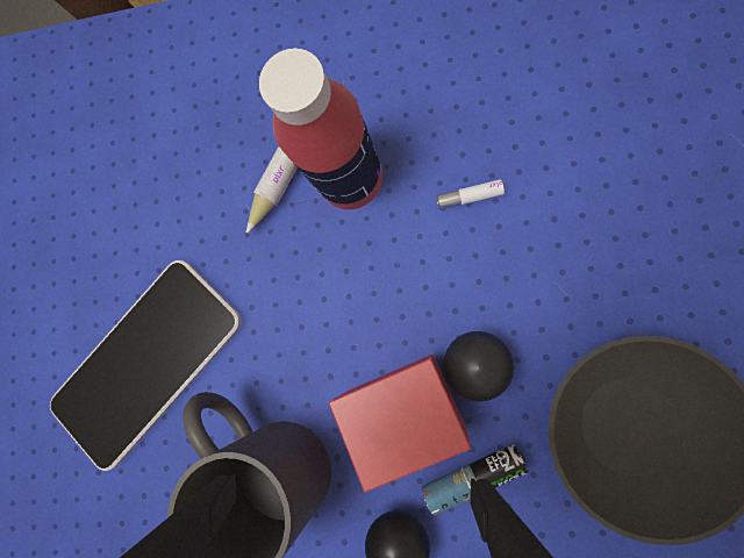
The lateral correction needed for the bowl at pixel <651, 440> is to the right.
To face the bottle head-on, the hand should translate 2.0 cm to the left and 13.5 cm up.
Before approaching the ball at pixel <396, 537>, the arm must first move 1.8 cm to the right and 9.0 cm down.
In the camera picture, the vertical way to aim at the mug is down.
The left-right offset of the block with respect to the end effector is 1.9 cm to the right.
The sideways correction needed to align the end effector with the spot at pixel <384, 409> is 1.0 cm to the right.
